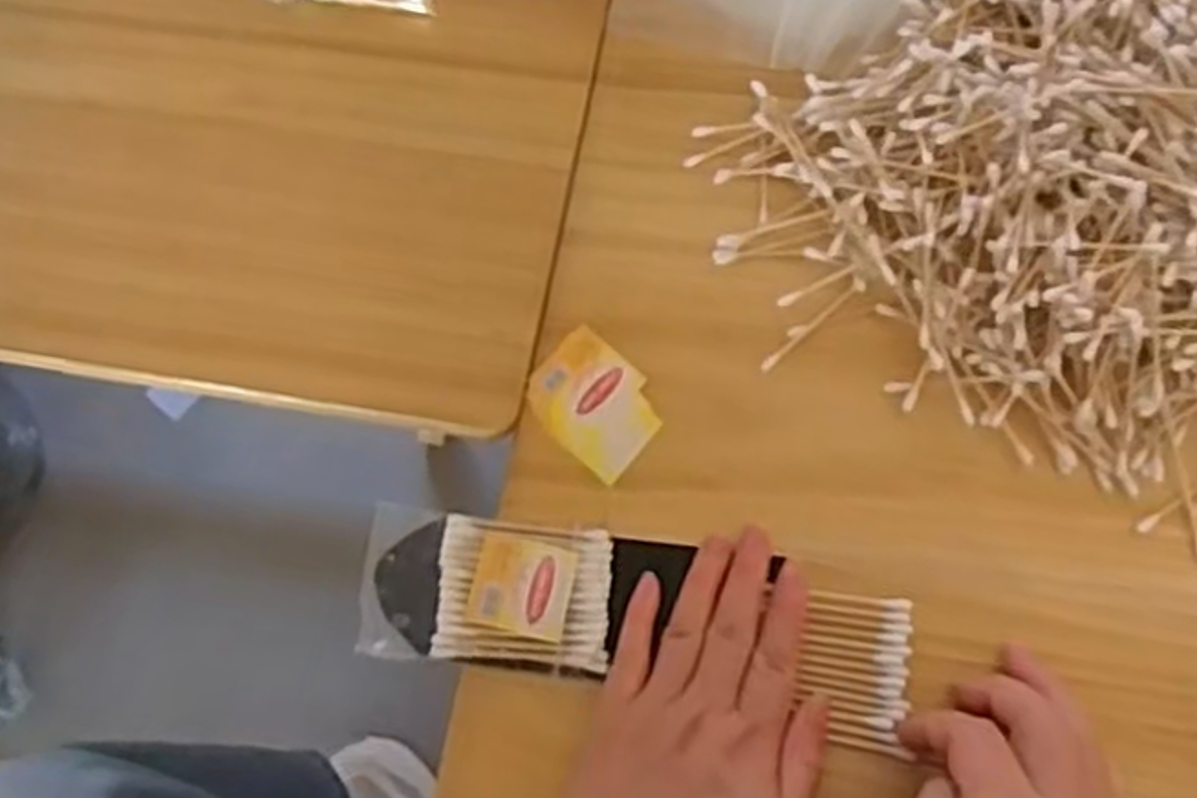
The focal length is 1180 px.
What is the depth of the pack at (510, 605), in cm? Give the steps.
Endpoints: (438, 587), (608, 604)
Actual size ≈ 7.5 cm
Size in the image = √((608 − 438)² + (604 − 587)²) = 171 px
Depth = focal length × actual size ÷ size in the image = 1180 × 7.5 ÷ 171 = 51.8 cm
